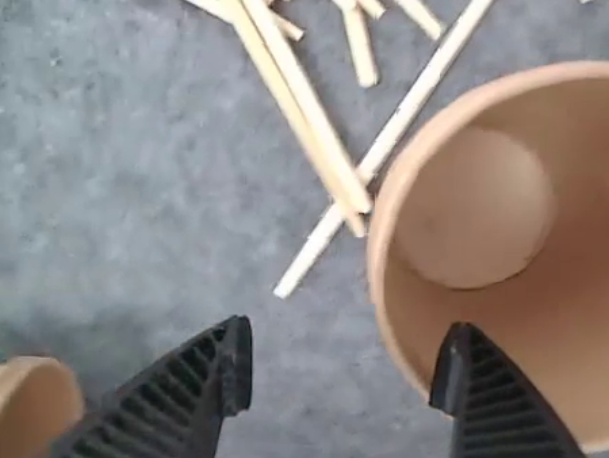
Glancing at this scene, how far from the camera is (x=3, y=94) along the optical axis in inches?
7.97

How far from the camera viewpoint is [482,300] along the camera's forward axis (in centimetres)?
19.8

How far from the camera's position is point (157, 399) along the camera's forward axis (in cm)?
10.4

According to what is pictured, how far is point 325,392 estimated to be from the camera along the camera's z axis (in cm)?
21.9

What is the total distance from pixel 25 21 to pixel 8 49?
1.1 centimetres

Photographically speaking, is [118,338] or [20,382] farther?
[118,338]

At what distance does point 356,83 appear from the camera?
0.204 metres

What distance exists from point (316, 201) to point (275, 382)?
6.7 cm

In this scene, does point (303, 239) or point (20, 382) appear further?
point (303, 239)

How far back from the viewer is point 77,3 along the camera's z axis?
199 mm

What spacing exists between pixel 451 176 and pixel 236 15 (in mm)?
86

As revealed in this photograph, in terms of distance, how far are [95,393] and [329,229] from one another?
0.103 m

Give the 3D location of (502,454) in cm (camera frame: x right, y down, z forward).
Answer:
(2.9, 3.3, 9.0)

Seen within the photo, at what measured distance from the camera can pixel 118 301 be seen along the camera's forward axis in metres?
0.213

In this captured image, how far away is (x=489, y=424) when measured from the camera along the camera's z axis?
9.7 cm

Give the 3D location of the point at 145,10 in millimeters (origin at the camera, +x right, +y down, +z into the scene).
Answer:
(-52, -71, 200)

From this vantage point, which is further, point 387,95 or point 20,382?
point 387,95
